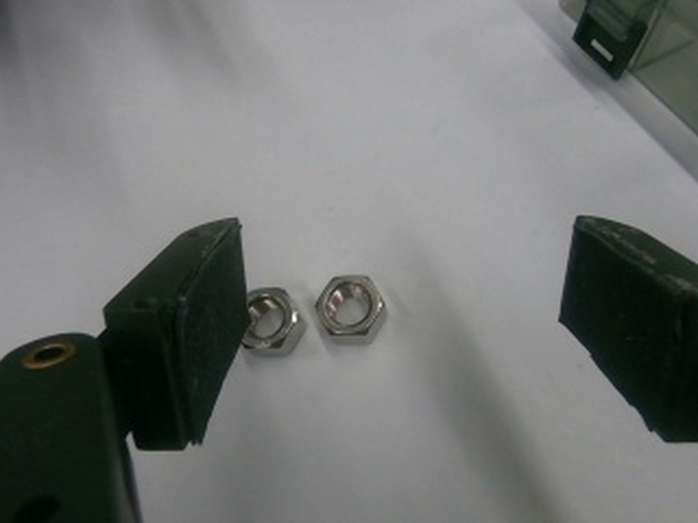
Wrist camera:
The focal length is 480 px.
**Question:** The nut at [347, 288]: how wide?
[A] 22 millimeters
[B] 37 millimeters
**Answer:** [A] 22 millimeters

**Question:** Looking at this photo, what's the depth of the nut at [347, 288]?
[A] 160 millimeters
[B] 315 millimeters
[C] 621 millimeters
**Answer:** [A] 160 millimeters

